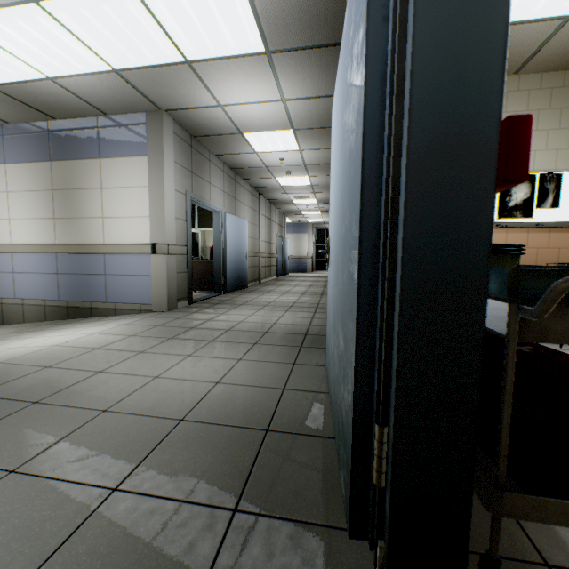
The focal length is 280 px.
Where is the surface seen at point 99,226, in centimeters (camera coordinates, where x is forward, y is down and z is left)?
(501, -103, 327)

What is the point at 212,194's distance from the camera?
21.5ft

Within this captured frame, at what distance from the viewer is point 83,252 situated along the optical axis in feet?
16.6

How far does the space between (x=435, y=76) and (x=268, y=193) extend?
1013 centimetres

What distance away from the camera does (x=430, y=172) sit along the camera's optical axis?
2.24ft

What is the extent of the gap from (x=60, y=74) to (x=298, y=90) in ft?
10.3

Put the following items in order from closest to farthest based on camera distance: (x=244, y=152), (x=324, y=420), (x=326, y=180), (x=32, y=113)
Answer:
(x=324, y=420)
(x=32, y=113)
(x=244, y=152)
(x=326, y=180)

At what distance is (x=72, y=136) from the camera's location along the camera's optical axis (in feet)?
16.3

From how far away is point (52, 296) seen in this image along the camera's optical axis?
5.31m

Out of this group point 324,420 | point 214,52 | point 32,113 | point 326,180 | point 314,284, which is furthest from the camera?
point 314,284

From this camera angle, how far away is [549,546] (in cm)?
93

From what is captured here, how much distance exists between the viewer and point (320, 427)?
61.7 inches

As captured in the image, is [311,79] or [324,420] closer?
[324,420]

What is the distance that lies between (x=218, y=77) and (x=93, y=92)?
75.4 inches

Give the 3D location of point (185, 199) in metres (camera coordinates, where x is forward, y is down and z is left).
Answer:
(5.38, -1.61, 1.87)

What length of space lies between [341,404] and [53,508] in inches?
44.7

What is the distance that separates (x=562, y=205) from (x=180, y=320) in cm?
529

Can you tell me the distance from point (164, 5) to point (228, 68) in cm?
97

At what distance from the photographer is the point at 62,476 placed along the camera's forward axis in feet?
3.93

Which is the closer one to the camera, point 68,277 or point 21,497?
point 21,497

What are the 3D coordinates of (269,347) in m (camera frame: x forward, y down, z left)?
(2.98, 0.66, 0.15)

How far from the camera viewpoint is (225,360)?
2574mm

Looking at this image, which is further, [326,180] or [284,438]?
[326,180]
